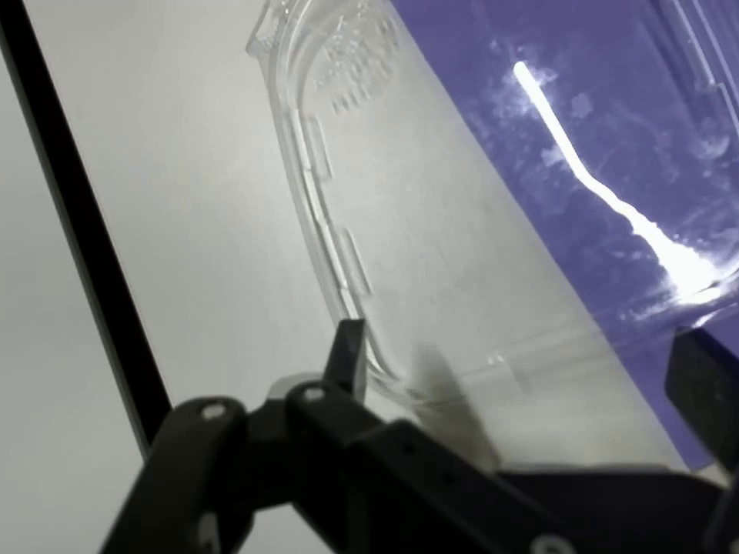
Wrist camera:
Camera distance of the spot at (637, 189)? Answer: Looks like 18.5 centimetres.
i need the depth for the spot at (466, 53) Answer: Around 20.9 centimetres.
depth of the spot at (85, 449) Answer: The camera is 23.6 centimetres from the spot at (85, 449).
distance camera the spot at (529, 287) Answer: Close to 19.1 centimetres.
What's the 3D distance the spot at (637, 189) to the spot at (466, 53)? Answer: That's roughly 8.0 centimetres.
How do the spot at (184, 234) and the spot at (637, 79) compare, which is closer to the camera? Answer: The spot at (637, 79) is in front.
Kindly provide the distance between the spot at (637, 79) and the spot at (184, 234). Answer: They're about 18.1 centimetres apart.
